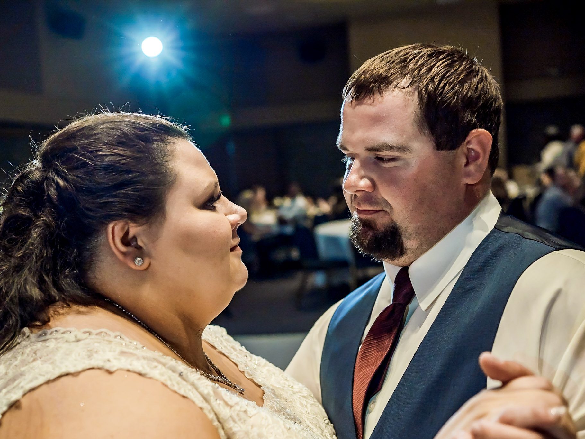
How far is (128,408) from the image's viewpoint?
0.90 m

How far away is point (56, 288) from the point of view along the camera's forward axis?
111cm

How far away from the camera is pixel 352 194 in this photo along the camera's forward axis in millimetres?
1403

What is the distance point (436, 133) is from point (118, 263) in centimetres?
78

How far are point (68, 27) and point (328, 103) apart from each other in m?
7.31

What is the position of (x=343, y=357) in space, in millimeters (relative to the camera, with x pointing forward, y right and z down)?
(1479, 136, 369)

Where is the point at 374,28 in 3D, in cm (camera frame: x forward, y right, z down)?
(770, 115, -266)

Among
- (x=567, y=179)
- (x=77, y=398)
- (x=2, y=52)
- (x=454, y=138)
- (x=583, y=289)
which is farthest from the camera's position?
(x=567, y=179)

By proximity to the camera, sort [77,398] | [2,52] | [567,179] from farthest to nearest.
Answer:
1. [567,179]
2. [2,52]
3. [77,398]

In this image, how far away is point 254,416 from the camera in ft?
3.67

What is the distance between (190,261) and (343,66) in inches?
387

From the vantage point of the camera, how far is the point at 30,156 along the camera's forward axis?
3.70 meters

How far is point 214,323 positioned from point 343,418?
3.73 meters

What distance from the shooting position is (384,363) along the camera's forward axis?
1.32 metres

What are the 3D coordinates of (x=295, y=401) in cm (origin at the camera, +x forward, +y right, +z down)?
(145, 1, 48)

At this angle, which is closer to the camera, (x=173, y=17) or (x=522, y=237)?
(x=522, y=237)

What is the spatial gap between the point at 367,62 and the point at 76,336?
0.93 metres

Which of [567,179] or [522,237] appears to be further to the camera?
[567,179]

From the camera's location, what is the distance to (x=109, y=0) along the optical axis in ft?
12.8

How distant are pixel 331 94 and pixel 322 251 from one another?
19.8ft

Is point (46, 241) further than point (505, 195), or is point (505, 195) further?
point (505, 195)

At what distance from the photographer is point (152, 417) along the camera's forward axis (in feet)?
2.98

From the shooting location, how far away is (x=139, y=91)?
13.5ft
